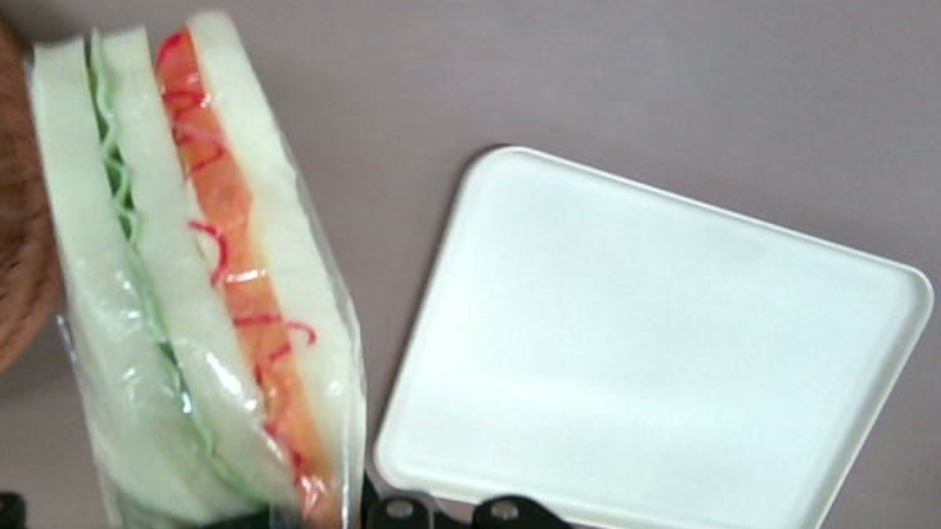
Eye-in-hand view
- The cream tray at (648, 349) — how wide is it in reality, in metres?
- Approximately 0.268 m.
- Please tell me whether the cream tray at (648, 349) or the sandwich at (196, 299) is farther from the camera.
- The cream tray.
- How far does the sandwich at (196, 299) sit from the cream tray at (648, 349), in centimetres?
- Roughly 42.8 cm in a straight line.
